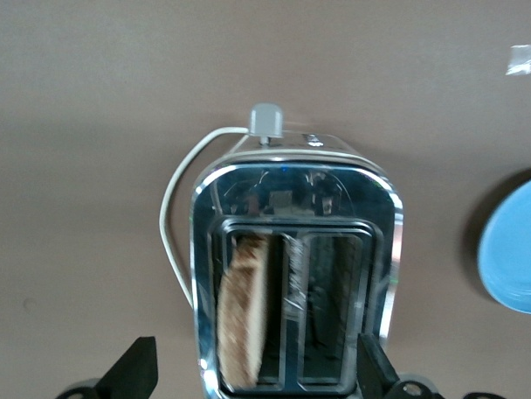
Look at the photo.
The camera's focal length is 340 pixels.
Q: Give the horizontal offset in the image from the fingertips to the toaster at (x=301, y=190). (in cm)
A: right by 2.4
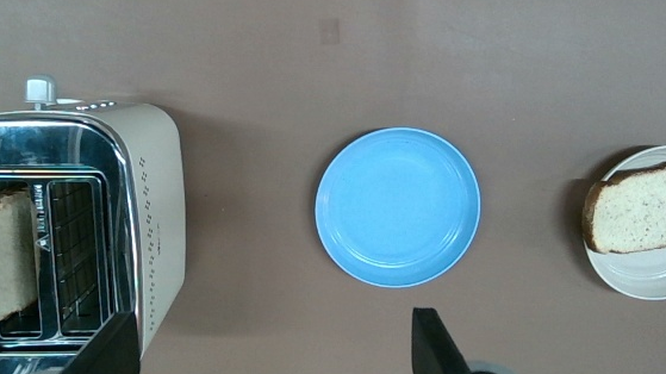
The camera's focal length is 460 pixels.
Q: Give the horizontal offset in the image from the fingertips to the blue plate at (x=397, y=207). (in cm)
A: right by 12.0
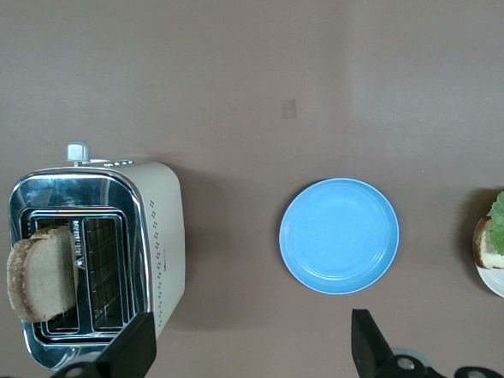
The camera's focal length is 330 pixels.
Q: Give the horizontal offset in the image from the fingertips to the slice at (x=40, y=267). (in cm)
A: left by 24.2
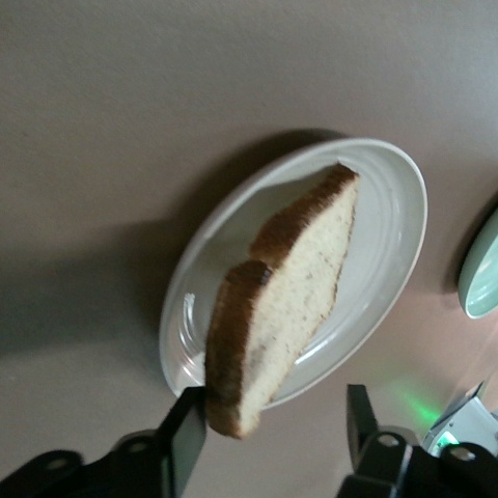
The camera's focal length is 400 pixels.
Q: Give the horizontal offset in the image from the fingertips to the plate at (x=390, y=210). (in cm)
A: right by 7.1
